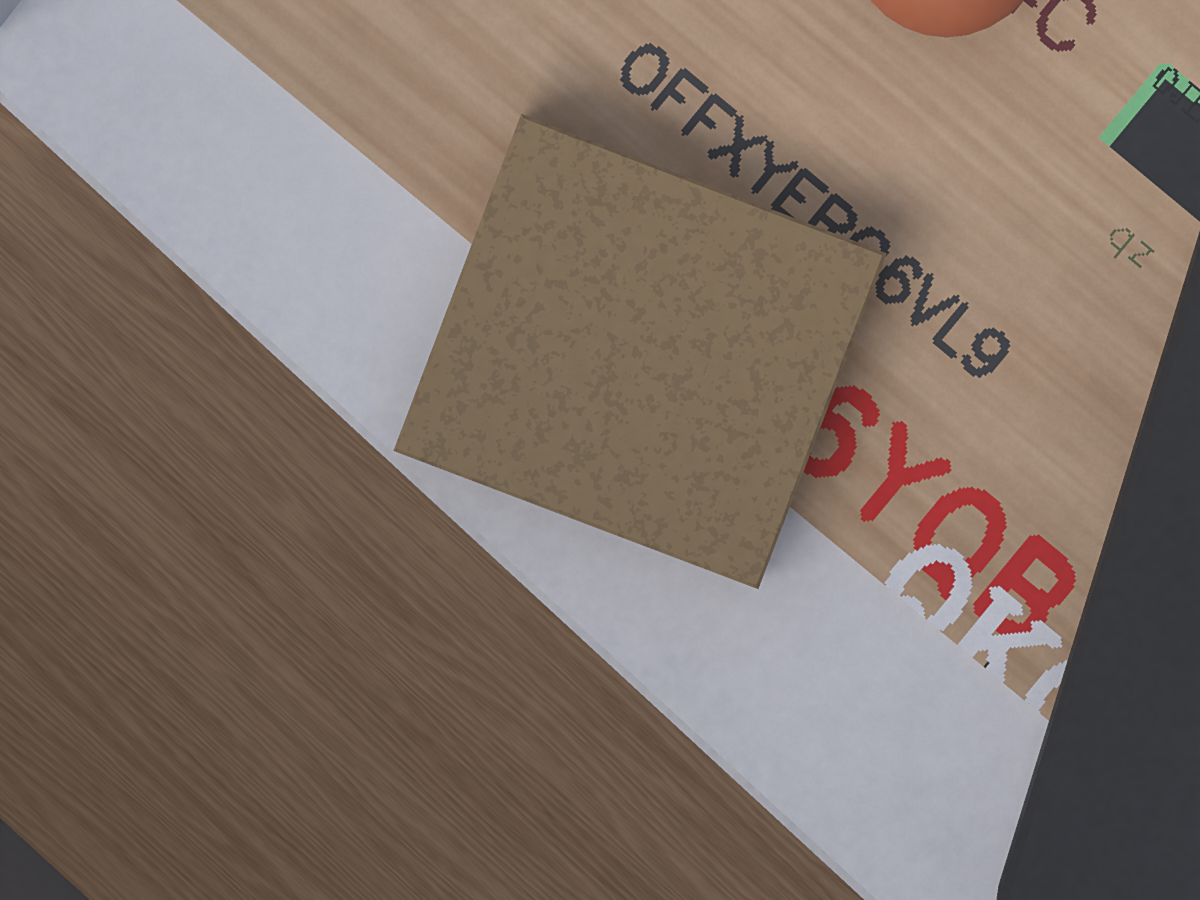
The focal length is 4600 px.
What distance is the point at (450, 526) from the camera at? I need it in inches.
73.9 inches.
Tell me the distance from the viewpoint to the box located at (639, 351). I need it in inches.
39.8 inches.
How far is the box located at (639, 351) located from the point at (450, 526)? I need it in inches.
34.3 inches.
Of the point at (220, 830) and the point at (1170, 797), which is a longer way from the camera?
The point at (220, 830).
